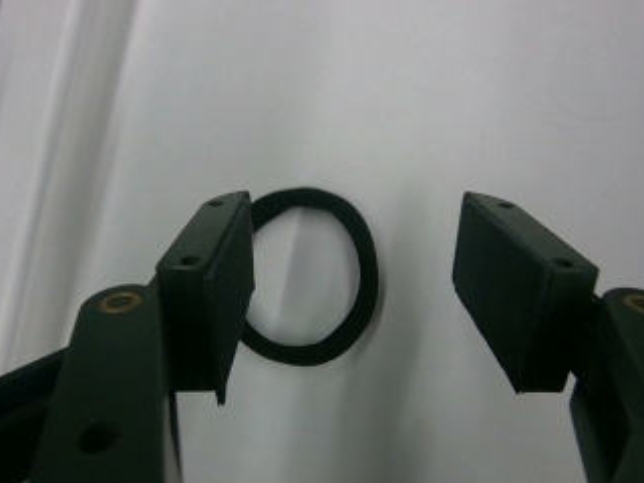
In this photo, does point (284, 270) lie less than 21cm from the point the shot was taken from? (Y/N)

Y

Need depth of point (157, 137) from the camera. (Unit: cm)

12.8cm

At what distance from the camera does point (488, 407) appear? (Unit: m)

0.121m

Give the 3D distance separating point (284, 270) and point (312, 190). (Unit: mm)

24mm

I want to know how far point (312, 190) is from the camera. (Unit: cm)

12.4cm

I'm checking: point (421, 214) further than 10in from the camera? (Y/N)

N

